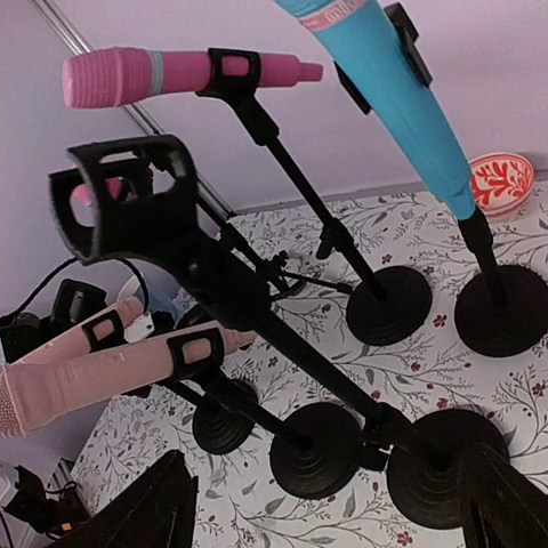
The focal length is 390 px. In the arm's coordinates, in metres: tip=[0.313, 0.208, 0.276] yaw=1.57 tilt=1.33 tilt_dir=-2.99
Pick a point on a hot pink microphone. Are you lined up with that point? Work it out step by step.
Hot pink microphone: at (115, 77)
Going straight down, the gripper lands at: (492, 541)
Offset right in the picture ≈ -0.085 m
Offset up in the picture ≈ 0.211 m
Picture right, in the arm's axes = (cos(yaw), sin(yaw)) = (cos(1.57), sin(1.57)) = (0.001, 1.000)
Picture up, in the arm's axes = (-sin(yaw), cos(yaw)) = (-1.000, 0.001)
Move = offset right × picture right + offset up × picture up = -0.085 × (0.001, 1.000) + 0.211 × (-1.000, 0.001) = (-0.211, -0.085) m
Goal = tip + move = (0.313, 0.208) + (-0.211, -0.085) = (0.102, 0.123) m
Distance to move = √((-0.211)² + (-0.085)²) = 0.227 m
Lined up (within 0.02 m)? 0.227 ≥ 0.02, so no
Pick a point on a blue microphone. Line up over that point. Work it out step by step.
Blue microphone: at (354, 29)
Going straight down, the gripper lands at: (492, 541)
Offset right in the picture ≈ 0.056 m (measured in the arm's xy plane; from this camera angle, the point appears left of the landing spot)
Offset up in the picture ≈ 0.144 m
Picture right, in the arm's axes = (cos(yaw), sin(yaw)) = (cos(1.57), sin(1.57)) = (0.001, 1.000)
Picture up, in the arm's axes = (-sin(yaw), cos(yaw)) = (-1.000, 0.001)
Move = offset right × picture right + offset up × picture up = 0.056 × (0.001, 1.000) + 0.144 × (-1.000, 0.001) = (-0.144, 0.056) m
Goal = tip + move = (0.313, 0.208) + (-0.144, 0.056) = (0.169, 0.264) m
Distance to move = √((-0.144)² + 0.056²) = 0.155 m
Lined up already (within 0.02 m)? 0.155 ≥ 0.02, so no
